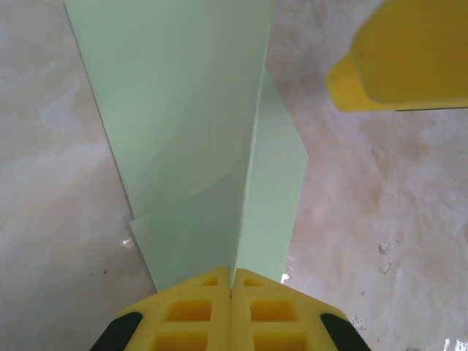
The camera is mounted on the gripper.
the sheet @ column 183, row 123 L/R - left
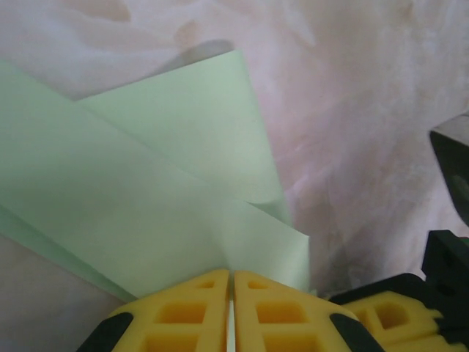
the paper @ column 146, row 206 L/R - left
